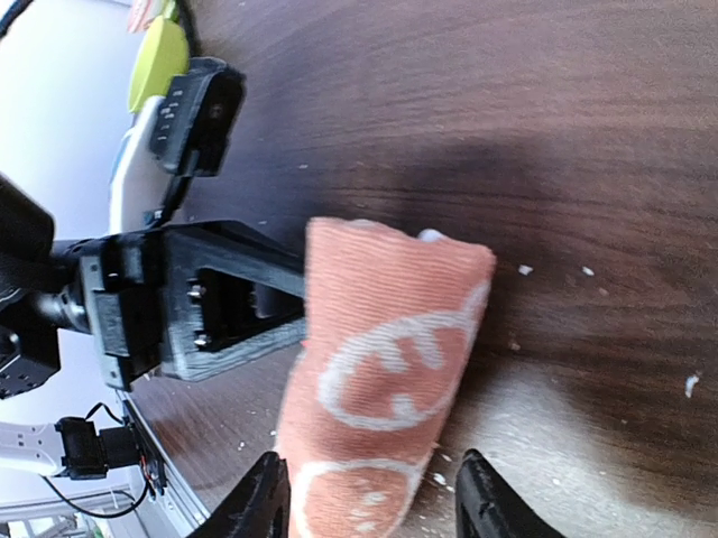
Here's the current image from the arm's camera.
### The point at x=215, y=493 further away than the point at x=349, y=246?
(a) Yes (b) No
(a) Yes

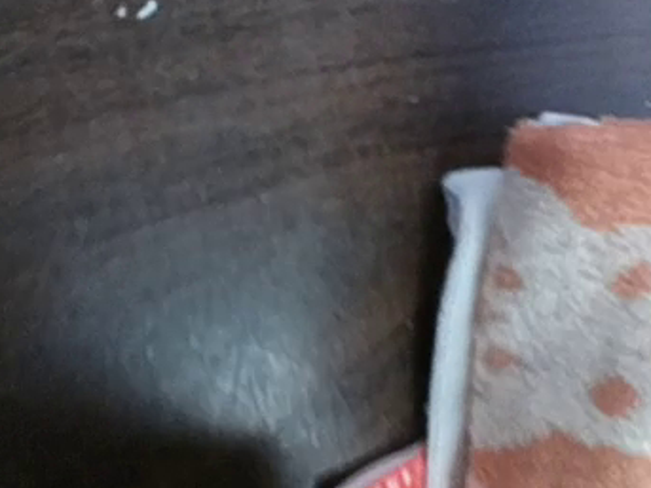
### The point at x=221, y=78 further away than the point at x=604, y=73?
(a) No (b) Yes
(a) No

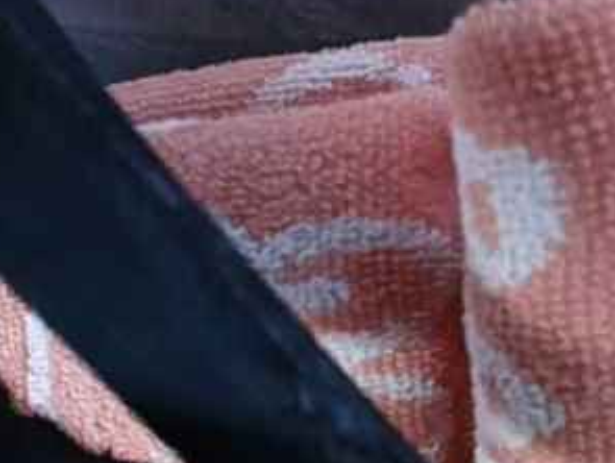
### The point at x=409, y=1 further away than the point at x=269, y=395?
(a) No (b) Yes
(b) Yes

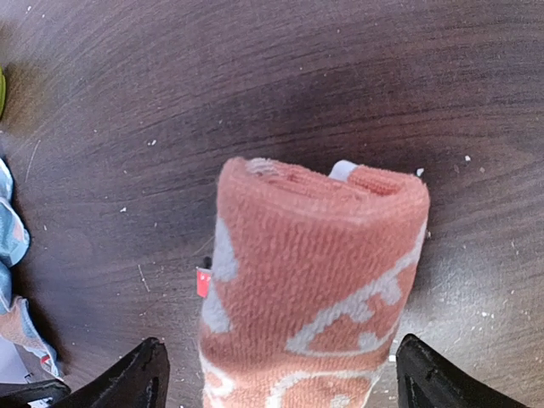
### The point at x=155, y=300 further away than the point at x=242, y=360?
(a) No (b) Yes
(b) Yes

